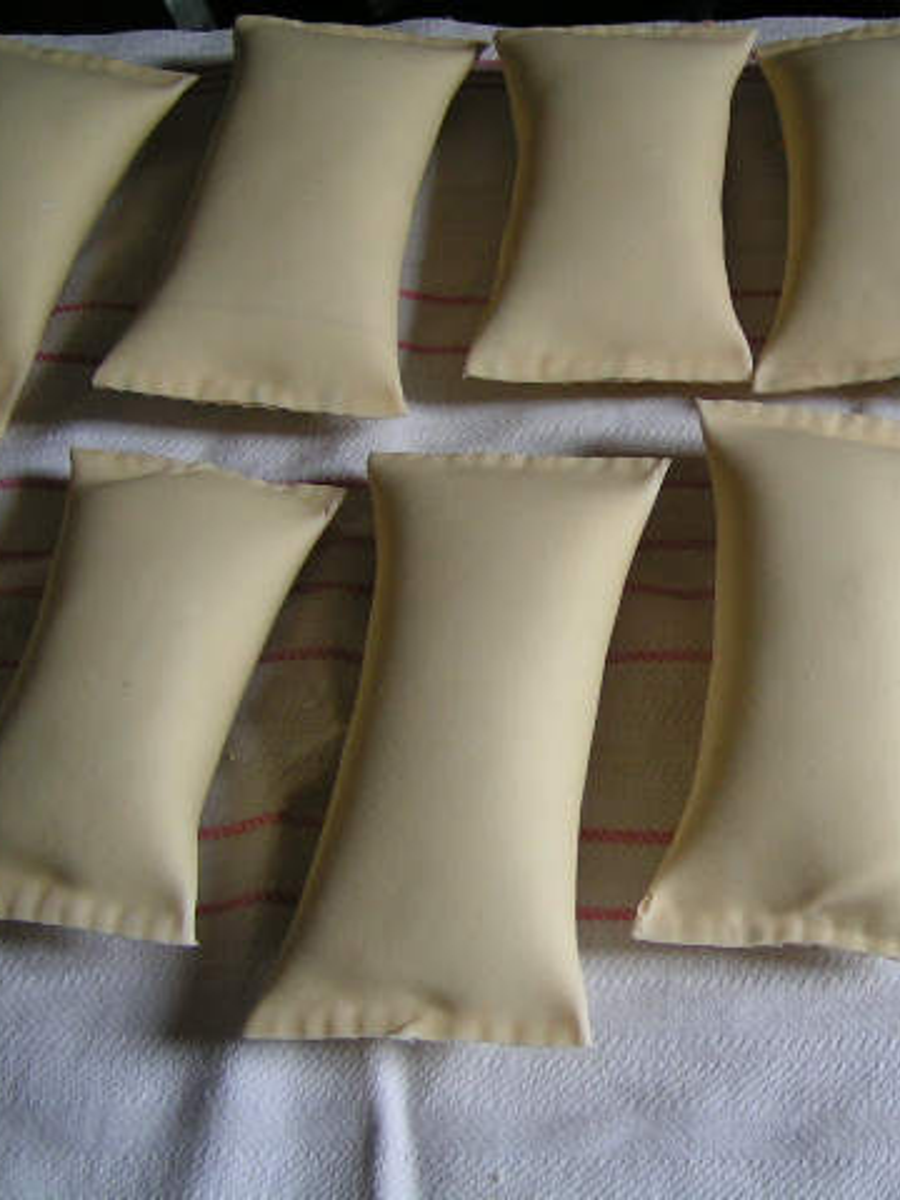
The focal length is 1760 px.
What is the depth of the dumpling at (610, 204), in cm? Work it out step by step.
Opposite edges: (608, 26), (608, 382)
Actual size ≈ 11.4 cm
Size in pixels = 382 - 26 = 356 px
Distance = focal length · actual size / size in pixels = 1760 · 11.4 / 356 = 56.4 cm
